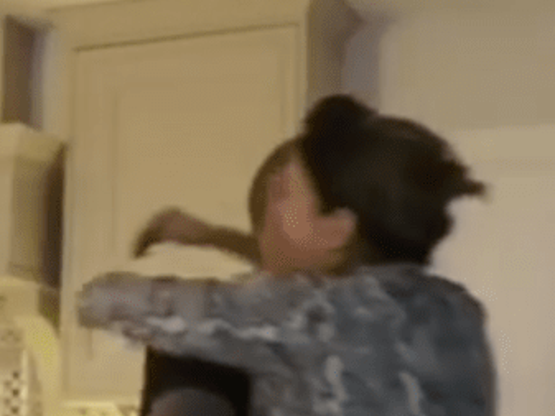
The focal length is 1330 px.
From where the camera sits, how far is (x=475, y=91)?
3271mm

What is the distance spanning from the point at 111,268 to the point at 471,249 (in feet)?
2.86

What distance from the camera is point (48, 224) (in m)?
3.32

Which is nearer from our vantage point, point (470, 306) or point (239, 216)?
point (470, 306)

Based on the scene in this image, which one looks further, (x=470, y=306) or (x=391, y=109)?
(x=391, y=109)

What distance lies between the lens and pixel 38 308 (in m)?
3.26

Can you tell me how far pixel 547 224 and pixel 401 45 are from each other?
1.89 ft

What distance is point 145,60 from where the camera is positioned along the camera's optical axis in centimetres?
325

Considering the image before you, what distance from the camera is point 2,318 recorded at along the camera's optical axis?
354 centimetres

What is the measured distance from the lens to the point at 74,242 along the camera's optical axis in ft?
10.6

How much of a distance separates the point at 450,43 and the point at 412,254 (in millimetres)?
1945

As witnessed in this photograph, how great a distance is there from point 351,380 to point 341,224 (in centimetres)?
19

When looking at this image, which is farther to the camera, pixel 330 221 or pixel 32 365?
pixel 32 365

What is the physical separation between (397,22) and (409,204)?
200 centimetres

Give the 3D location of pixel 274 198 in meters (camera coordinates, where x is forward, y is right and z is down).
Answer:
(1.45, 0.00, -0.01)

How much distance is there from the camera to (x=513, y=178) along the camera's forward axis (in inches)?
128

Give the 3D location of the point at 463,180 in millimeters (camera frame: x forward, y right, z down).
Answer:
(1443, 199, -29)

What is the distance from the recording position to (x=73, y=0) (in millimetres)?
3303

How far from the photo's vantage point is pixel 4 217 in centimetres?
318

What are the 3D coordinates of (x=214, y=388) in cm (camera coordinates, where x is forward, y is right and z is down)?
(130, -6, 18)

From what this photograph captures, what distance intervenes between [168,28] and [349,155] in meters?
1.88
